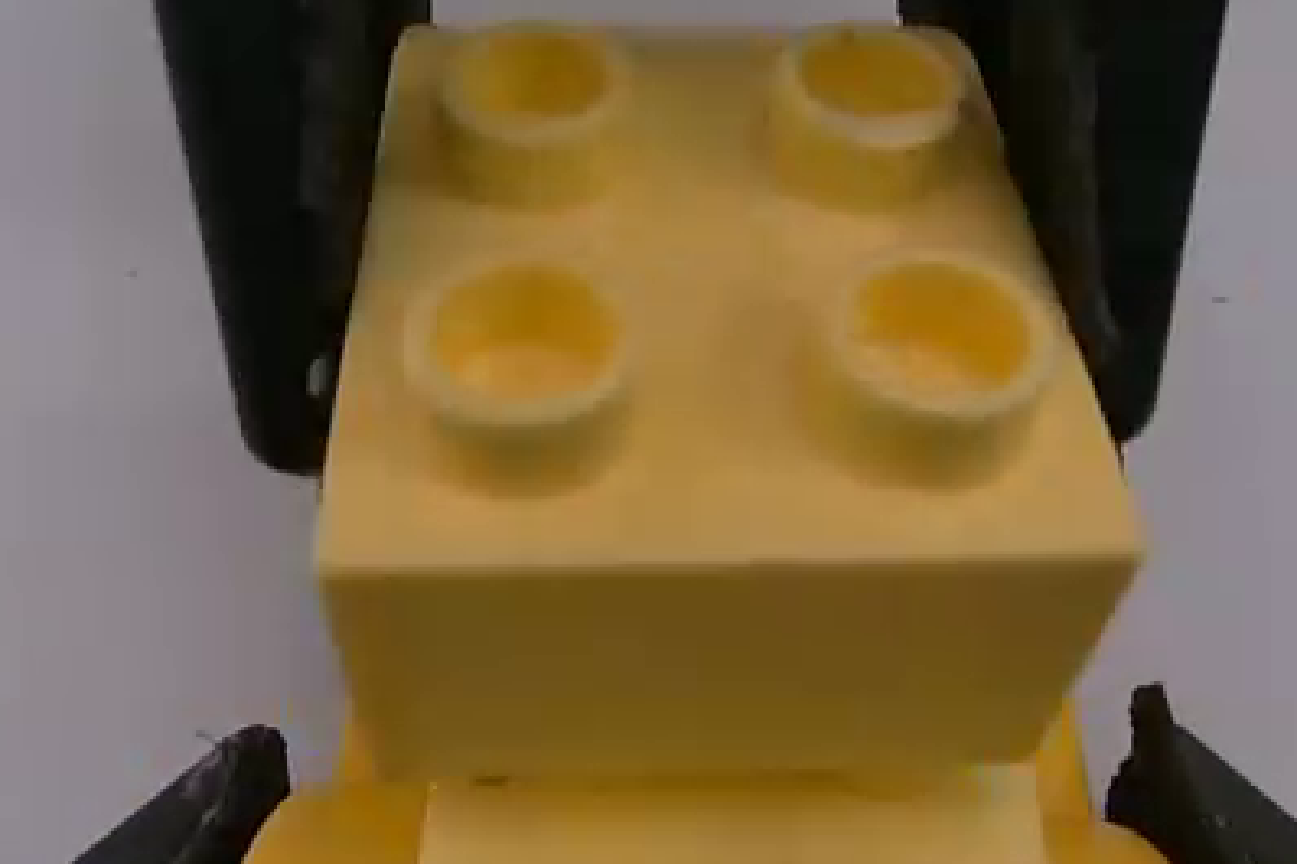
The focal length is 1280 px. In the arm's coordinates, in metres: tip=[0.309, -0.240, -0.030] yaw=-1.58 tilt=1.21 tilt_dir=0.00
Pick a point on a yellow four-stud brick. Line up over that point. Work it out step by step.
Yellow four-stud brick: at (695, 334)
Going straight down, the gripper lands at: (679, 806)
Gap right in the picture ≈ 0.002 m
Gap up in the picture ≈ 0.000 m
Picture right, in the arm's axes = (cos(yaw), sin(yaw)) = (cos(-1.58), sin(-1.58)) = (-0.009, -1.000)
Picture up, in the arm's axes = (-sin(yaw), cos(yaw)) = (1.000, -0.009)
Move = gap right × picture right + gap up × picture up = 0.002 × (-0.009, -1.000) + 0.000 × (1.000, -0.009) = (0.000, -0.002) m
Goal = tip + move = (0.309, -0.240) + (0.000, -0.002) = (0.309, -0.242) m
Distance to move = √(0.000² + (-0.002)²) = 0.002 m
Already lined up (within 0.02 m)? 0.002 < 0.02, so yes
